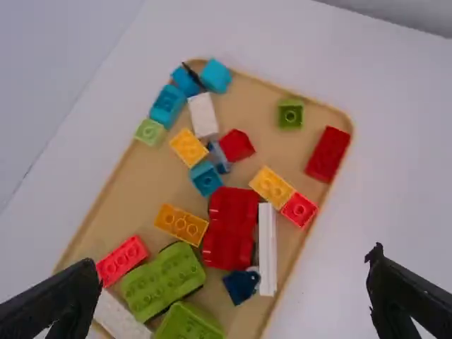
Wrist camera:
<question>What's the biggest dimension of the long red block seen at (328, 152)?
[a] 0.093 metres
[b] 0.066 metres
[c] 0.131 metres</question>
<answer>b</answer>
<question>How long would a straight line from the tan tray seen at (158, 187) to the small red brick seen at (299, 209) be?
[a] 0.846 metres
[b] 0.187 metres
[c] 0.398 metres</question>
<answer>b</answer>
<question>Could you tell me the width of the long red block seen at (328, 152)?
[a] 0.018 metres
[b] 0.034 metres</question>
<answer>b</answer>
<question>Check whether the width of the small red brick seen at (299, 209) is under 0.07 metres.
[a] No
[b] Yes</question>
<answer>b</answer>
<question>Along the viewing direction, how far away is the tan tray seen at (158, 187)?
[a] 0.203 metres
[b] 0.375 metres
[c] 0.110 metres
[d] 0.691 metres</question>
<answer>b</answer>
